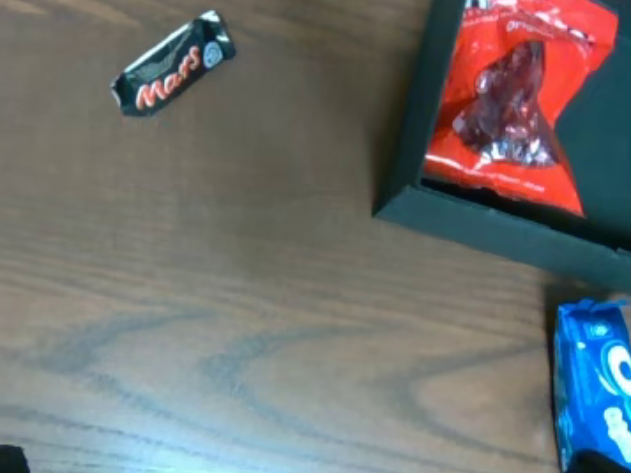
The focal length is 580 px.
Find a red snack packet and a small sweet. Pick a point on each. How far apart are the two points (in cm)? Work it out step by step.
Red snack packet: pixel (536, 39), depth ≈ 34.2 cm
Small sweet: pixel (198, 46), depth ≈ 35.1 cm
Gap in the image plane ≈ 20.4 cm
Depth gap = 35.1 - 34.2 = 0.9 cm
Total distance = √(gap in the image plane² + depth gap²) = √(20.4² + 0.9²) = 20.4 cm
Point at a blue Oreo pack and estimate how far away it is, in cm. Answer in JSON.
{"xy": [594, 378], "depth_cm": 33.6}
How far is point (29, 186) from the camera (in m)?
0.36
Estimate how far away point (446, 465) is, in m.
0.36
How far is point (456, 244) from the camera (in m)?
0.38
